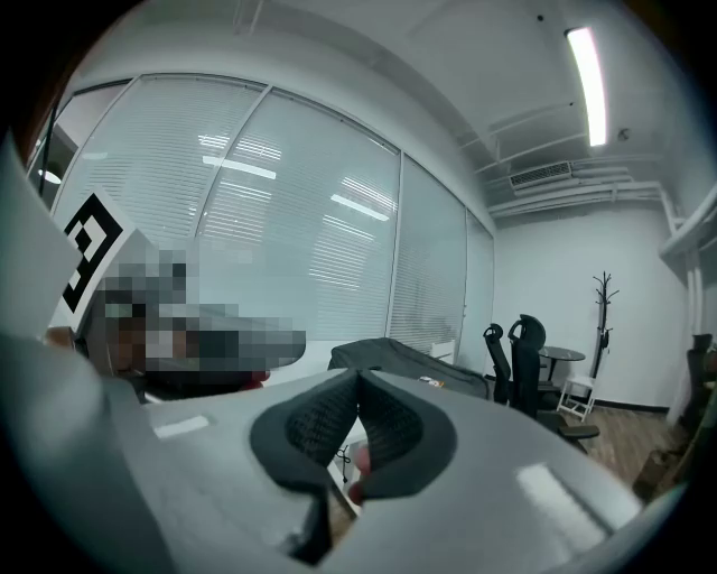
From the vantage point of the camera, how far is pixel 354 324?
3.192 ft

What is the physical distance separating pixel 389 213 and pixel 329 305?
74.8 cm

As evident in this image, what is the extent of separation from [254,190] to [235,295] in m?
0.511

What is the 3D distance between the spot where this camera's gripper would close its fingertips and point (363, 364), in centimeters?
38.6

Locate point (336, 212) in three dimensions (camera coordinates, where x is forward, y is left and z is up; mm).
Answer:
(917, 136, 423)

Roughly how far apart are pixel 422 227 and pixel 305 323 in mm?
1159

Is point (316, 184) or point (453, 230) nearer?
point (316, 184)

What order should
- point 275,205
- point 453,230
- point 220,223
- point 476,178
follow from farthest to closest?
point 476,178 → point 453,230 → point 275,205 → point 220,223

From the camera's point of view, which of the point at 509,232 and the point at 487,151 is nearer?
the point at 487,151

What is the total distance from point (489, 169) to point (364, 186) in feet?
8.547

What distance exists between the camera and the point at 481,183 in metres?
2.208

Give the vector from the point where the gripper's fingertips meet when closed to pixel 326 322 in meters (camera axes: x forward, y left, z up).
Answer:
(0.776, 0.174, -0.139)

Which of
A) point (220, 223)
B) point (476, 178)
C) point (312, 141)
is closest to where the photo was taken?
point (220, 223)

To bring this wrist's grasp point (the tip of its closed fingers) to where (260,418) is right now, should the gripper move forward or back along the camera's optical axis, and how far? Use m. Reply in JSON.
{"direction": "back", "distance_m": 0.063}

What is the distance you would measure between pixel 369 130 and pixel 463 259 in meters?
1.551

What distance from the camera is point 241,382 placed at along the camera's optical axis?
10.6 cm

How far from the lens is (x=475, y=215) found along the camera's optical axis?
6.355 ft

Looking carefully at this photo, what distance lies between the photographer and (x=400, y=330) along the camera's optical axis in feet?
3.848

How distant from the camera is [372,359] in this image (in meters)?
0.491

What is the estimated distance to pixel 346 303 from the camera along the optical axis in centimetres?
94.7

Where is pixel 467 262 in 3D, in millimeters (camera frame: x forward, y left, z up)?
(1755, -1237, 271)

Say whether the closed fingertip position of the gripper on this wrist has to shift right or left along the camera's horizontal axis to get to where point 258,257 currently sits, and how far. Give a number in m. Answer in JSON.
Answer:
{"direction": "left", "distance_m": 0.464}

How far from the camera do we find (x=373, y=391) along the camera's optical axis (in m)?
0.086

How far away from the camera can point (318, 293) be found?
0.861m

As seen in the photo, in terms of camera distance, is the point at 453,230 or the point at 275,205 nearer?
the point at 275,205

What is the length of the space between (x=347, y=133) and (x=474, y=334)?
2477mm

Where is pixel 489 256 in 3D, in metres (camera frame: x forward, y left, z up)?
(2.215, -1.972, 0.464)
